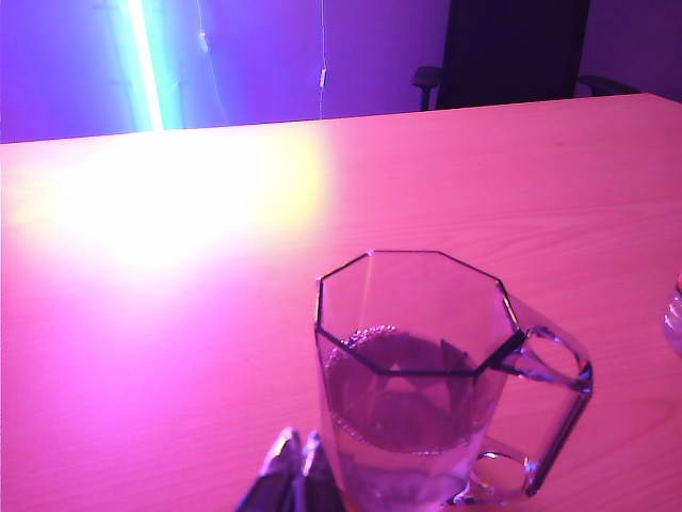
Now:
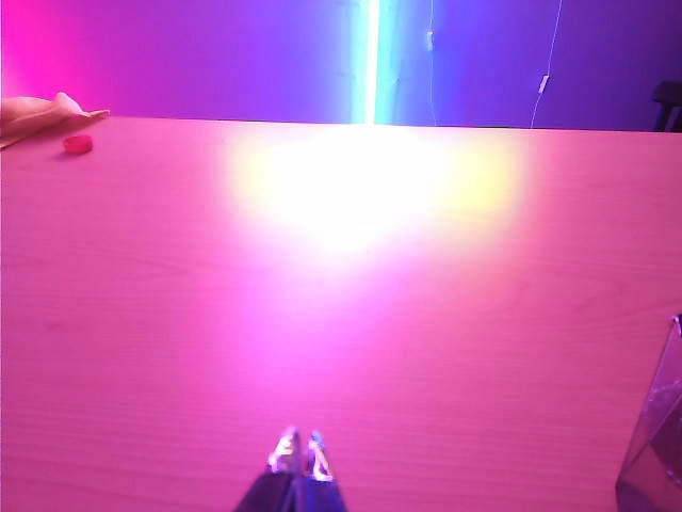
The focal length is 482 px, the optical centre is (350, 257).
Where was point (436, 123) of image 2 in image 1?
[228, 122]
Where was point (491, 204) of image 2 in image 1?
[247, 198]
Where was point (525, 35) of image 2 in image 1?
[296, 32]
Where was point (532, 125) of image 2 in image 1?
[321, 116]
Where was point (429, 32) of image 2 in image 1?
[202, 33]
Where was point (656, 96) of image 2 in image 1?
[415, 81]
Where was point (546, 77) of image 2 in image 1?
[323, 71]
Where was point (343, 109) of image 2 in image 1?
[124, 117]
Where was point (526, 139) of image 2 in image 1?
[285, 131]
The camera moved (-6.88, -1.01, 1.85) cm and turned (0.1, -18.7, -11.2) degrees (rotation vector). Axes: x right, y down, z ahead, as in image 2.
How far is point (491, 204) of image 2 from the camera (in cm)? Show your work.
Same point in image 1: (247, 198)
Lens distortion: small
With the camera's turn undone = (247, 198) rotated by (-0.1, 18.7, 11.2) degrees = (418, 196)
Parallax in x = 418 - 491 = -73 px
Pixels from centre = 418 - 350 = 68 px
Depth = (focal length * move right - pixels from centre * move ahead) / parallax = (482 * (-6.88) - 68 * 1.85) / (-73) = (-3316.16 - 125.8) / (-73) = -3441.96 / (-73) = 47.2 cm
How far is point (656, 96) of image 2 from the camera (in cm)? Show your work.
Same point in image 1: (415, 81)
Lens distortion: small
With the camera's turn undone = (415, 81) rotated by (-0.1, 18.7, 11.2) degrees = (627, 96)
Parallax in x = 627 - 656 = -29 px
Pixels from centre = 627 - 350 = 277 px
Depth = (focal length * move right - pixels from centre * move ahead) / parallax = (482 * (-6.88) - 277 * 1.85) / (-29) = (-3316.16 - 512.45) / (-29) = -3828.61 / (-29) = 132.0 cm
